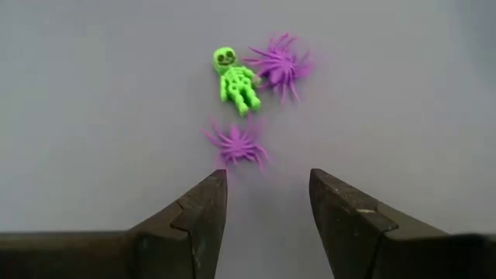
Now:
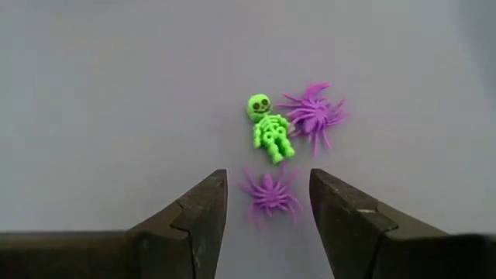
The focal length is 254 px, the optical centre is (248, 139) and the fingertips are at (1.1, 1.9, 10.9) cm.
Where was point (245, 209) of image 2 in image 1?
[211, 160]
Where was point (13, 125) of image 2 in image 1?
out of view
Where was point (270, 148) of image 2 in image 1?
[236, 99]
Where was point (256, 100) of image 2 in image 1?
[221, 52]
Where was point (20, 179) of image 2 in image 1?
out of view
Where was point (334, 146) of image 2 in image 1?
[302, 98]
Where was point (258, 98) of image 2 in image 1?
[223, 51]
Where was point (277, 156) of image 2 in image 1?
[242, 106]
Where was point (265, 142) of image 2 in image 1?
[230, 94]
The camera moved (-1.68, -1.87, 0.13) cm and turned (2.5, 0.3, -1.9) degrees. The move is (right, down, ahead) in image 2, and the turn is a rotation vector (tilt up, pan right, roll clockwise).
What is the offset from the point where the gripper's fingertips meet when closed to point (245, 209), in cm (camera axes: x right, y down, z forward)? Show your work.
In image 1: (211, 160)
Lens distortion: small
With the camera's turn undone = (211, 160) rotated by (-2.5, -0.3, 1.9) degrees = (209, 170)
Parallax in y = 170 - 209 = -39 px
Pixels from centre = 170 - 139 = 31 px
Depth = (focal length * move down - pixels from centre * move ahead) / parallax = (254 * (-1.87) - 31 * 0.13) / (-39) = (-474.98 - 4.03) / (-39) = -479.01 / (-39) = 12.3 cm
Right of the camera = (x - centre x) * depth / focal length = (245 - 248) * 12.3 / 254 = -0.1 cm
Down from the camera = (y - centre y) * depth / focal length = (209 - 139) * 12.3 / 254 = 3.4 cm
From the fingertips = (right, down, depth) - fingertips = (-0.1, 3.4, 12.3) - (1.1, 1.9, 10.9) = (-1.2, 1.5, 1.4) cm
Would closing now pinch that exact spot? no
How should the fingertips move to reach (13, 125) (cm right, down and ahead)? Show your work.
In image 1: out of view, so can't triangulate
Depth ≈ 12.8 cm
Right of the camera ≈ -12.0 cm
Down from the camera ≈ -0.7 cm
From the fingertips = (right, down, depth) - fingertips = (-12.0, -0.7, 12.8) - (1.1, 1.9, 10.9) = (-13.1, -2.6, 1.9) cm
Would closing now pinch that exact spot? no
